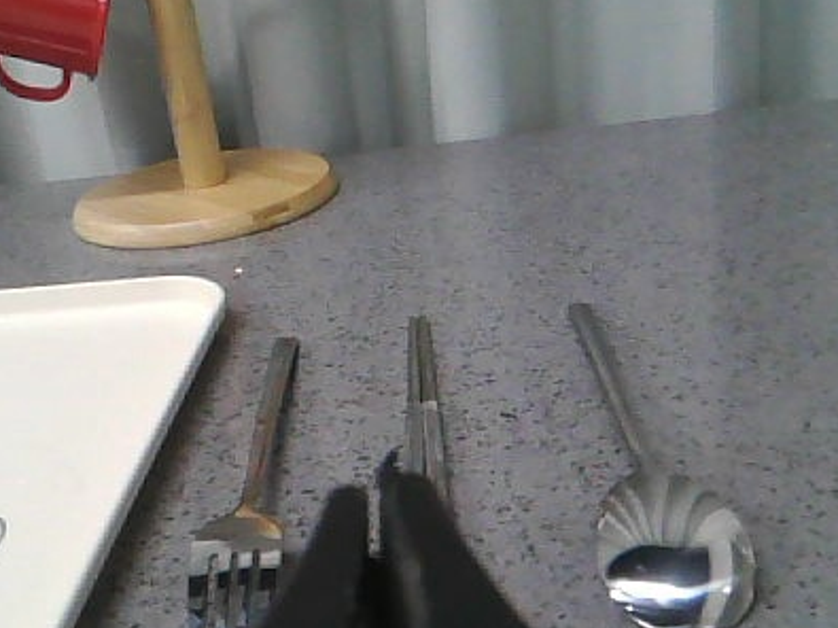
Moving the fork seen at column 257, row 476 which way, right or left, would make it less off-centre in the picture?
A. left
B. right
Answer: B.
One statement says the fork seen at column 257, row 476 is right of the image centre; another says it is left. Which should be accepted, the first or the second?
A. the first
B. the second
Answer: B.
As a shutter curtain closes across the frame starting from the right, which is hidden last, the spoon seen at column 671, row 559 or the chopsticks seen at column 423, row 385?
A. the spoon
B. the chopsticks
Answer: B.
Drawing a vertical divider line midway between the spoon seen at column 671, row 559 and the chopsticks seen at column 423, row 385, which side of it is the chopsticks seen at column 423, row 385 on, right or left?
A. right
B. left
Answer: B.
